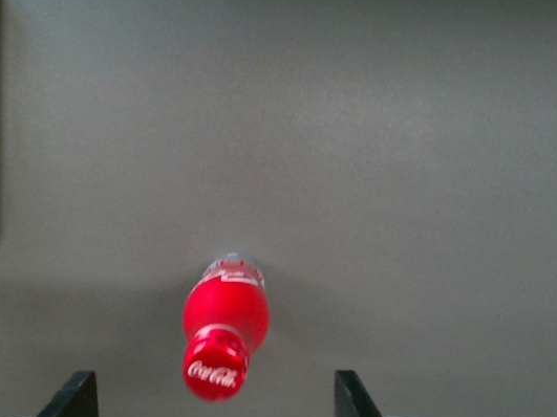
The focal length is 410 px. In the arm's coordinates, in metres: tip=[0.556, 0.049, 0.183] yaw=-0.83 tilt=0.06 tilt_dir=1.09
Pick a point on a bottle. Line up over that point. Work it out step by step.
Bottle: pixel (223, 327)
Where the gripper would land: (214, 361)
Gap right in the picture ≈ 0.003 m
Gap up in the picture ≈ 0.009 m
Picture right, in the arm's axes = (cos(yaw), sin(yaw)) = (cos(-0.83), sin(-0.83)) = (0.675, -0.738)
Picture up, in the arm's axes = (-sin(yaw), cos(yaw)) = (0.738, 0.675)
Move = gap right × picture right + gap up × picture up = 0.003 × (0.675, -0.738) + 0.009 × (0.738, 0.675) = (0.009, 0.004) m
Target = tip + move = (0.556, 0.049) + (0.009, 0.004) = (0.565, 0.053) m
Distance to move = √(0.009² + 0.004²) = 0.010 m
Already lined up (within 0.02 m)? 0.010 < 0.02, so yes
